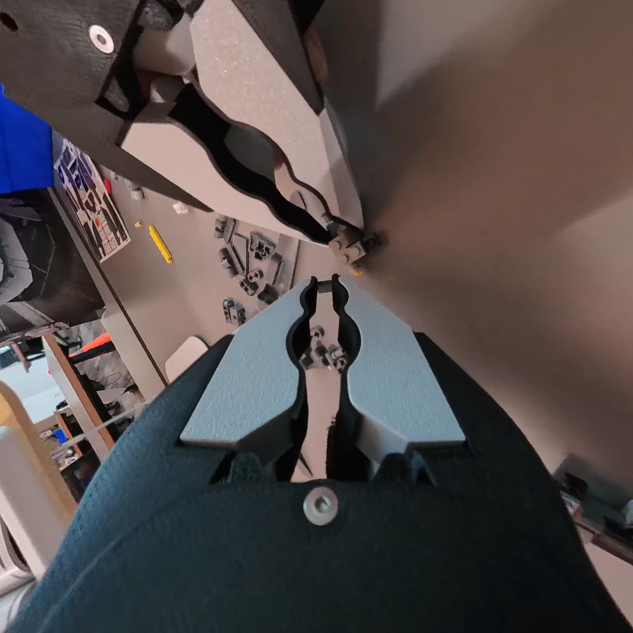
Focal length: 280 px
**Question:** Has the spot at [96, 195] got more than 10 centimetres of space between it and the camera?
**Answer:** yep

**Question:** Has the yellow rod near [159, 243] got more than 20 centimetres of space between it and the camera?
**Answer:** yep

**Question:** Has the spot at [372, 37] got more than 20 centimetres of space between it and the camera?
**Answer:** nope

